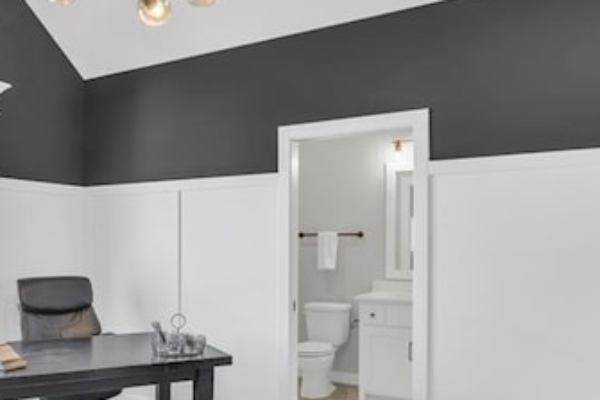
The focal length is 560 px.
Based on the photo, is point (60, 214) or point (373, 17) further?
point (60, 214)

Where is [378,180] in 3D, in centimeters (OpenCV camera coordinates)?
(71, -17, 538)

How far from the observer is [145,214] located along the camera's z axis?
172 inches

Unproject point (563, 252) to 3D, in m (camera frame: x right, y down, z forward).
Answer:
(1.35, 0.28, 3.08)

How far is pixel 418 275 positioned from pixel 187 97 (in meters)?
2.17

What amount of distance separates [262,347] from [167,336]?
39.2 inches

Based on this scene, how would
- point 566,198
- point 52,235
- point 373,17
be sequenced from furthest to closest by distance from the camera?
point 52,235, point 373,17, point 566,198

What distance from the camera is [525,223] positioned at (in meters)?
3.18

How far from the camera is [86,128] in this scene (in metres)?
4.72

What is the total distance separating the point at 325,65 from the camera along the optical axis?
3.80 meters

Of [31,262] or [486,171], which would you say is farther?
[31,262]

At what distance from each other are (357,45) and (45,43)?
2.48 meters

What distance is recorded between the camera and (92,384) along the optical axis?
254 centimetres

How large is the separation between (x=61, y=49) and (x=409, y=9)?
2762 mm

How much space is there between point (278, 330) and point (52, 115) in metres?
2.52

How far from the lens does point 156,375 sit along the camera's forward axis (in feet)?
8.88

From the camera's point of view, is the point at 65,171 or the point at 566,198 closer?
the point at 566,198

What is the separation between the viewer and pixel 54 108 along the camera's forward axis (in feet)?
14.6

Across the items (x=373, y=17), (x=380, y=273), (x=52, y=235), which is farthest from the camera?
(x=380, y=273)

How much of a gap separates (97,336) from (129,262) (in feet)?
3.58

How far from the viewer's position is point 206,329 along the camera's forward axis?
409 cm

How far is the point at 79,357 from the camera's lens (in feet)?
9.00

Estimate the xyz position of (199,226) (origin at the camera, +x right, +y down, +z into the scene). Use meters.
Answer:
(-0.76, 0.21, 4.15)
